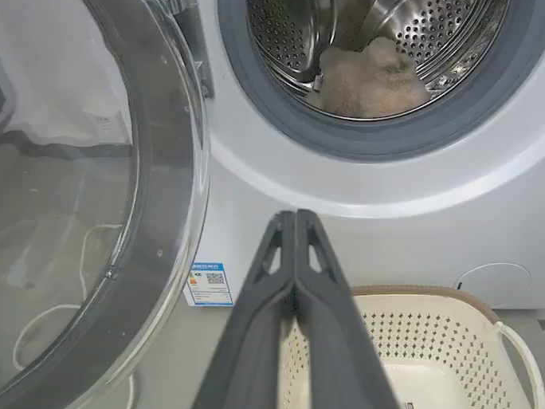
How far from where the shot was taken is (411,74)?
545 millimetres

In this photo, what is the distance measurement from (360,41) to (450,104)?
34.8 cm

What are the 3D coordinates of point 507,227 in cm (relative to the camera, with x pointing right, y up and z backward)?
(31.6, -3.2, -50.1)

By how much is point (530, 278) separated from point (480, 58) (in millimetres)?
340

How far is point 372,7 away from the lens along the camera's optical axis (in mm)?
703

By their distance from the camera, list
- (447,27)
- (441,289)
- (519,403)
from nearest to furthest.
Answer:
(519,403)
(441,289)
(447,27)

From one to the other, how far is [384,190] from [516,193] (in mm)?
164

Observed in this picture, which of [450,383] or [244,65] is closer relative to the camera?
[244,65]

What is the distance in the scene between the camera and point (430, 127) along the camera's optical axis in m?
0.453

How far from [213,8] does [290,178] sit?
8.63 inches

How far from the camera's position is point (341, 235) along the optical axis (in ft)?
1.769

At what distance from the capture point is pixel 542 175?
0.442 meters

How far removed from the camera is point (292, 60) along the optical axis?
2.580ft

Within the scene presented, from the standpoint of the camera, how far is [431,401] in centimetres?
53.7

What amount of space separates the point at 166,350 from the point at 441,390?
435mm

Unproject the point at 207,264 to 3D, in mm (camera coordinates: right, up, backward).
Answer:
(-100, -93, -613)

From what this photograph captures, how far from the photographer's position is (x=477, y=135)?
443 millimetres

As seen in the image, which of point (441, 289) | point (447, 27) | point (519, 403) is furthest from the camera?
point (447, 27)

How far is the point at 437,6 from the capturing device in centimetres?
67.4

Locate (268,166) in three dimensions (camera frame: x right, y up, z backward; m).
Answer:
(-0.006, 0.049, -0.504)

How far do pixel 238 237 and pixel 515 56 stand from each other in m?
0.408

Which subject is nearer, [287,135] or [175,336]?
[287,135]
